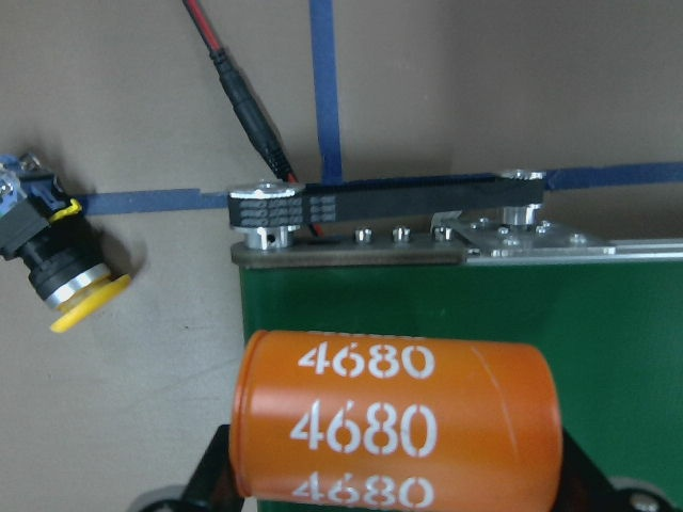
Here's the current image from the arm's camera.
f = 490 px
Looking through the camera, pixel [78, 346] is about 9.9 in away.
Measured from the camera, the farther of pixel [102, 17] and pixel [622, 319] is pixel [102, 17].
Taking depth into account, pixel [220, 88] and pixel [78, 346] are 5.8 in apart.
